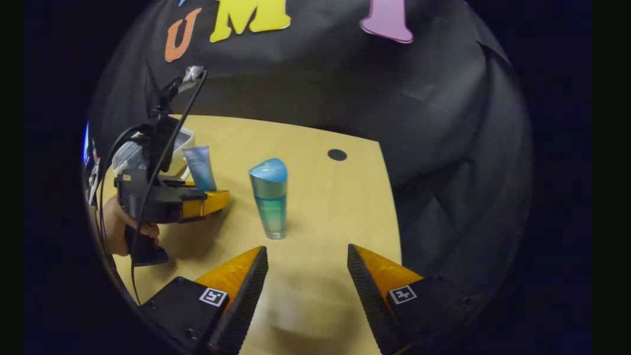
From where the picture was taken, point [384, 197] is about 0.430 m away.
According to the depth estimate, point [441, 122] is 0.580 m from the camera.
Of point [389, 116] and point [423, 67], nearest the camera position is point [423, 67].
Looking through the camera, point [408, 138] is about 0.655 m away.
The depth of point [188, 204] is 0.200 m.
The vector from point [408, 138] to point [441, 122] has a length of 0.153 m.
